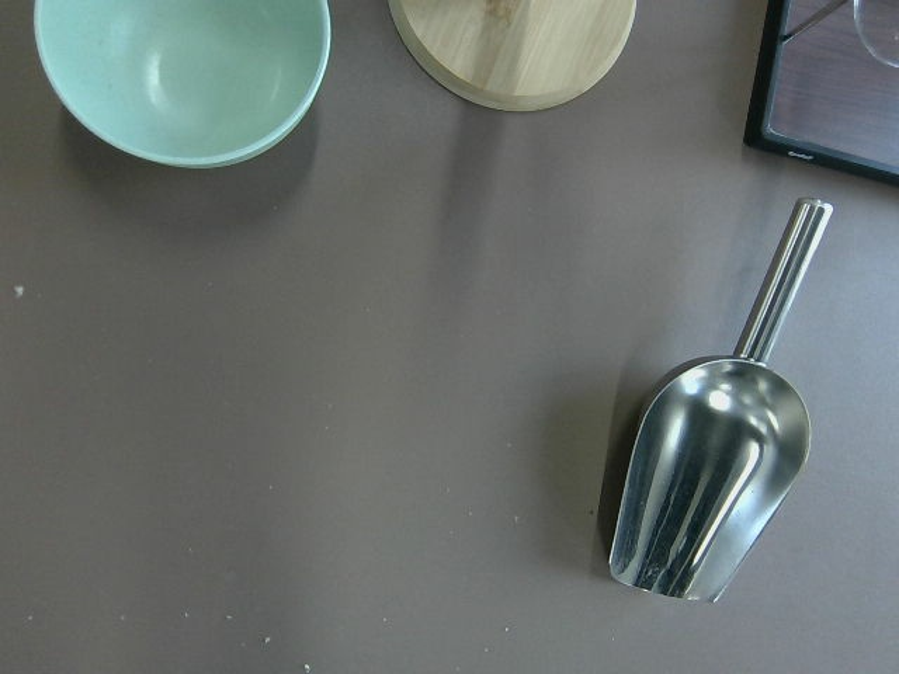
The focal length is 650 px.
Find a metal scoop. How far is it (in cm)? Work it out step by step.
Pixel: (725, 428)
Endpoints: (680, 367), (808, 441)
Apparent size = √((808 - 680)² + (441 - 367)²) = 148 px
Physical size ≈ 8.3 cm
Distance from the camera = focal length × physical size / apparent size = 650 × 8.3 / 148 = 36.5 cm
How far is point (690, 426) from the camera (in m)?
0.370
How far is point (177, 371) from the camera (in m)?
0.355
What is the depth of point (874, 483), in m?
0.411
